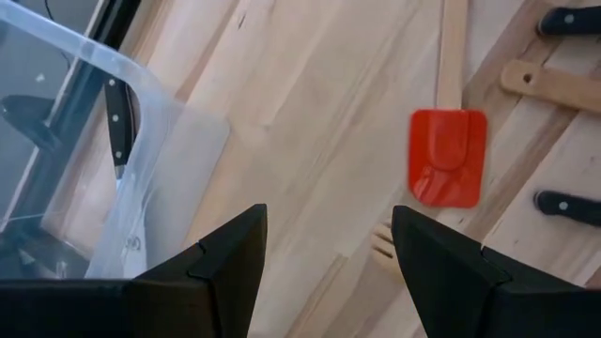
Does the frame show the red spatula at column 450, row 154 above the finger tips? Yes.
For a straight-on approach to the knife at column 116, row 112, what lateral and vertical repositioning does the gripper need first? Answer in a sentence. 0.201 meters left and 0.007 meters up should do it.
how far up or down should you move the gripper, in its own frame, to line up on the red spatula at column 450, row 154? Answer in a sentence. The up/down offset of the red spatula at column 450, row 154 from the tool axis, in the end effector's frame, is 0.021 meters down.
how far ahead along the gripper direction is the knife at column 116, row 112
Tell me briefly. About 0.214 meters, forward only.
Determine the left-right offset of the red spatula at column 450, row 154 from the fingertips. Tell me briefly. Approximately 0.119 meters right.
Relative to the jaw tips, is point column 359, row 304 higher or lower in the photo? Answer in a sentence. In the photo, point column 359, row 304 appears lower than the jaw tips.
